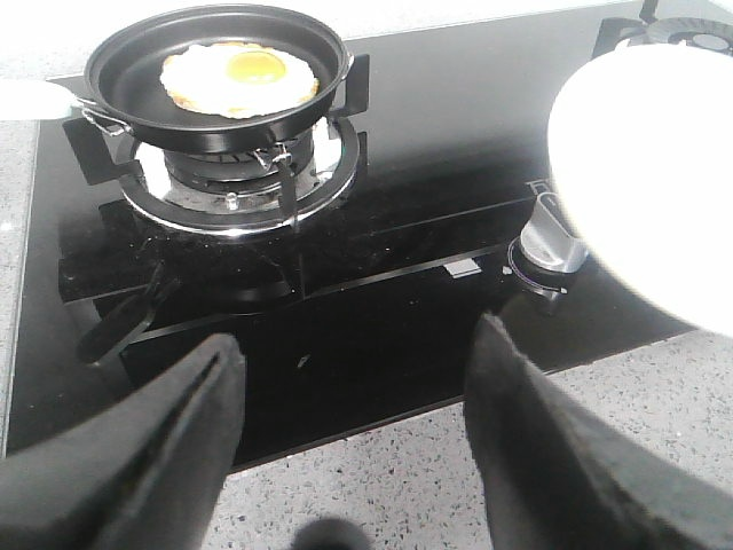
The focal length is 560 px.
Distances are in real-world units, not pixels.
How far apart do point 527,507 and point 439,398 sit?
206 mm

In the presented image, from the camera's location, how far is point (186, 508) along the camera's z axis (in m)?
0.088

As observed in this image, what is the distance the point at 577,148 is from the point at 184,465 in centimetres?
25.2

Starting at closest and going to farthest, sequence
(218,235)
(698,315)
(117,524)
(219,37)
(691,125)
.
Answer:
(117,524), (698,315), (691,125), (218,235), (219,37)

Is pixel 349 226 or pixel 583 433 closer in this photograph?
pixel 583 433

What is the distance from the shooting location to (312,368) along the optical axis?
30.1 centimetres

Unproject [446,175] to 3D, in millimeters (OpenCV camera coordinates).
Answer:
(59, -55, 420)

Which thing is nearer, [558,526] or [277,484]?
[558,526]

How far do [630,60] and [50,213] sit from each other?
379mm

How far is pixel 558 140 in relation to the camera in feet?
0.934

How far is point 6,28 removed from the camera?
57.1cm

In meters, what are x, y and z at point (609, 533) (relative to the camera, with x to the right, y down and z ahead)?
(0.028, 0.033, 0.066)

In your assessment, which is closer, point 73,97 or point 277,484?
point 277,484

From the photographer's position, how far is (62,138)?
1.478 ft

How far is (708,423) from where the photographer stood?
0.931 feet

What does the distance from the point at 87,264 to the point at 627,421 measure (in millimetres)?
322

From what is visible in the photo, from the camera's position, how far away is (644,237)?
0.262 m

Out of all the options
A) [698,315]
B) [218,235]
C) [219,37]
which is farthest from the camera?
[219,37]

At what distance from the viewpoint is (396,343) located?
0.313 meters

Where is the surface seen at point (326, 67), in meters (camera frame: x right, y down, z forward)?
(-0.028, -0.127, 0.392)

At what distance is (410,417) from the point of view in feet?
0.934

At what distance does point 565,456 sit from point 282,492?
0.686 ft

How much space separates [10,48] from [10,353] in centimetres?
39.6
